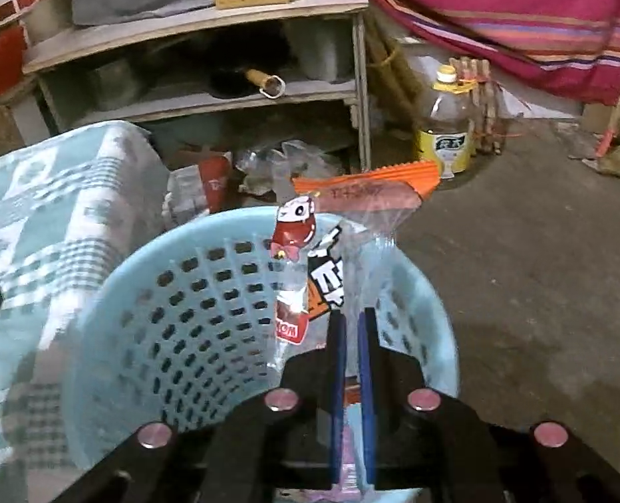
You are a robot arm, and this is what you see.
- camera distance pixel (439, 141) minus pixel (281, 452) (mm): 916
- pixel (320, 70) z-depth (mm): 807
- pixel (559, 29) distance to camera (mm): 931
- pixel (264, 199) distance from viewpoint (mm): 1123
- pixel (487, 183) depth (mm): 1105
